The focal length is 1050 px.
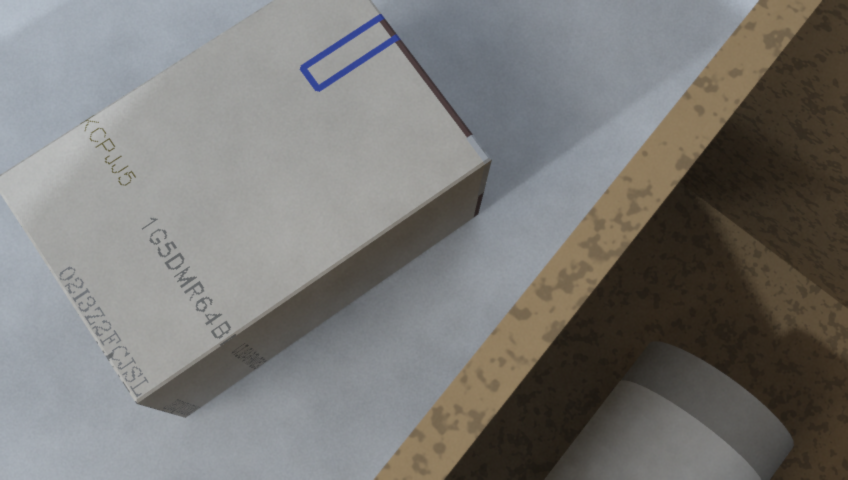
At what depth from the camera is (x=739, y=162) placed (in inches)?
12.35

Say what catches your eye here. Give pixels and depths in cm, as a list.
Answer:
- box [247,195]: 29.0 cm

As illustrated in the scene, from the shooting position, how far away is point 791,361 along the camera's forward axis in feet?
1.12

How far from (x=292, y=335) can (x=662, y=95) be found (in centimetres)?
15.2

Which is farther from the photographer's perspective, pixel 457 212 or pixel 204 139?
pixel 457 212

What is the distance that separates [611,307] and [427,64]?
10.5 cm

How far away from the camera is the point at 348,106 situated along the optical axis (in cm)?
29.6

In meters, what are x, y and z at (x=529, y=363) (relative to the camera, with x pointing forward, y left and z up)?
(0.174, -0.017, -0.020)

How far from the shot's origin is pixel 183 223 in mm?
288

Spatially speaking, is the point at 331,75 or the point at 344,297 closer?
the point at 331,75

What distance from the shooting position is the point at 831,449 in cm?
33.6

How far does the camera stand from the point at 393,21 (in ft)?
1.22

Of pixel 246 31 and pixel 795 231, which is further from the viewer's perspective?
pixel 795 231

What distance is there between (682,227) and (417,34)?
0.11m

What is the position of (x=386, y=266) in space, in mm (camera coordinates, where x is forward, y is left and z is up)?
(331, 12, -8)

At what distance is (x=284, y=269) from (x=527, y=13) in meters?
0.14

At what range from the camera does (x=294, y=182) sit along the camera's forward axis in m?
0.29

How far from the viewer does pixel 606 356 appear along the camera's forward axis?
342mm
